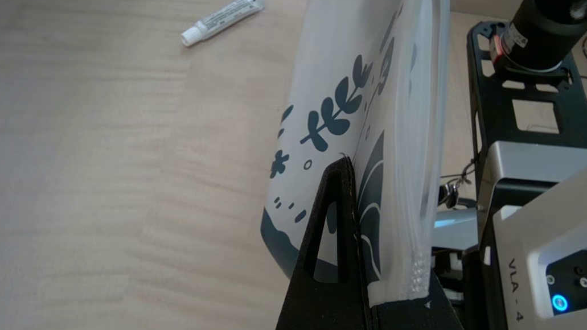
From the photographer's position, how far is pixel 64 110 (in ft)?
0.836

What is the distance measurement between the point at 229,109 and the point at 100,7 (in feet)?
0.458

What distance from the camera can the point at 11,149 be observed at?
0.782ft

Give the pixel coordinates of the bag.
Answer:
(354, 104)

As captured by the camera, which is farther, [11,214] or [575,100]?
[575,100]

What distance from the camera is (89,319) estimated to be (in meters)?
0.191

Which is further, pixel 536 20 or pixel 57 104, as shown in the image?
pixel 536 20

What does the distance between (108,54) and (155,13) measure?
0.054 meters

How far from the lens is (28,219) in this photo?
0.711 ft

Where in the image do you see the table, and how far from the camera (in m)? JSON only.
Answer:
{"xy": [98, 172], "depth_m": 0.234}

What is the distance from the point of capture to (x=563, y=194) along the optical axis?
267mm

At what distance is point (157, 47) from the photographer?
0.288 metres

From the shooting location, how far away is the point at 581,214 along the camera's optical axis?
9.72 inches

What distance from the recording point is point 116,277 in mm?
203

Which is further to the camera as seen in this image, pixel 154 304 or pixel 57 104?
pixel 57 104

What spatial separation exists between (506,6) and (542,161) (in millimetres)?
1357

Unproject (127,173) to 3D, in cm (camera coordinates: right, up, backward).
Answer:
(-10.1, -0.6, -23.5)

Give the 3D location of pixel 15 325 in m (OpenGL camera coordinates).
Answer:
(-0.137, -0.080, -0.189)

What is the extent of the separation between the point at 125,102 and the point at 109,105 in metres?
0.010
